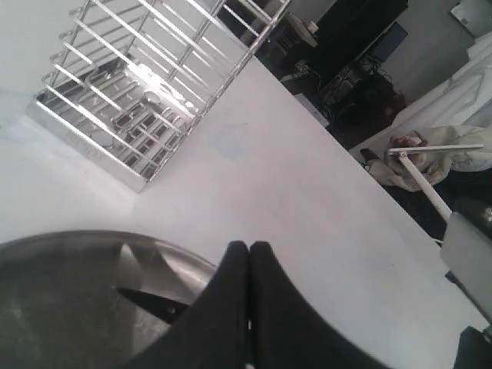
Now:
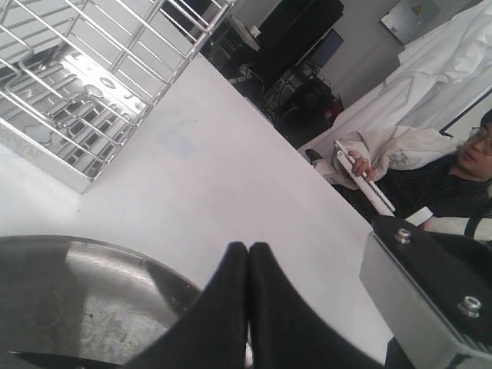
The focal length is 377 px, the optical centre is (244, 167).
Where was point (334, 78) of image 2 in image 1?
[396, 73]
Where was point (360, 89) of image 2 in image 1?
[424, 85]
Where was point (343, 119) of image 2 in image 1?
[403, 117]
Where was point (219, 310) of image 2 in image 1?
on the gripper
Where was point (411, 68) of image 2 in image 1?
[482, 64]
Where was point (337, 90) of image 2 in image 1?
[400, 86]
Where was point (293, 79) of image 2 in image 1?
[352, 75]
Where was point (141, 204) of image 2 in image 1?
[191, 204]
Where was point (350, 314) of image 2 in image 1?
[395, 322]
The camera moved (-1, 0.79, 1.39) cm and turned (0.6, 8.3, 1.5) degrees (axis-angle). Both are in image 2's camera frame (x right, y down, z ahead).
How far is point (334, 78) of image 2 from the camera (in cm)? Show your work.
Same point in image 1: (396, 73)
Lens distortion: small
Without the rotation = (396, 73) rotated by (-0.6, -8.3, -1.5) degrees = (333, 78)
Disparity in x = 333 − 334 = -1 px, too small to triangulate
Depth by eye ≈ 360.4 cm
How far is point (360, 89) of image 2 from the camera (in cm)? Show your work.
Same point in image 1: (424, 85)
Lens distortion: small
Without the rotation = (424, 85) rotated by (-0.6, -8.3, -1.5) degrees = (359, 90)
Disparity in x = 359 − 360 = -1 px, too small to triangulate
Depth by eye ≈ 358.4 cm
